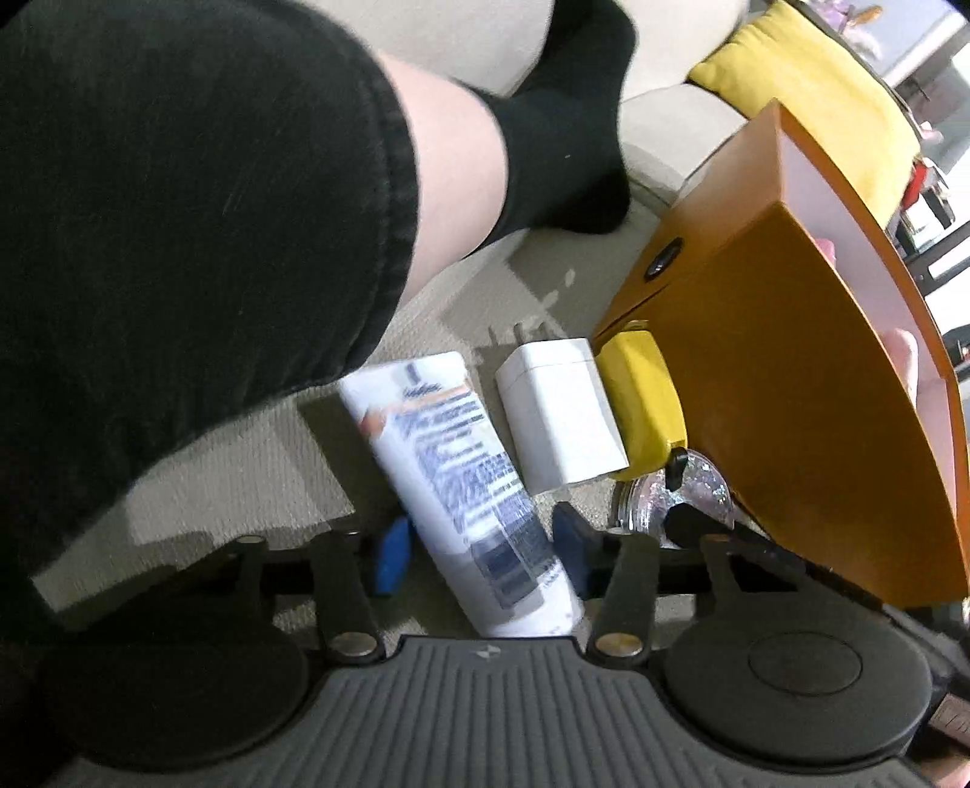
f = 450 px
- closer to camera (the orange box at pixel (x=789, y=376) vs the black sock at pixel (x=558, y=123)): orange box
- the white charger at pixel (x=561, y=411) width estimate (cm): 4
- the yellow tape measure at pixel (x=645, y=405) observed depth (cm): 15
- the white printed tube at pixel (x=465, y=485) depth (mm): 137
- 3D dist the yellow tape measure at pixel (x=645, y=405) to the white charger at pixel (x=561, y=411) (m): 0.03
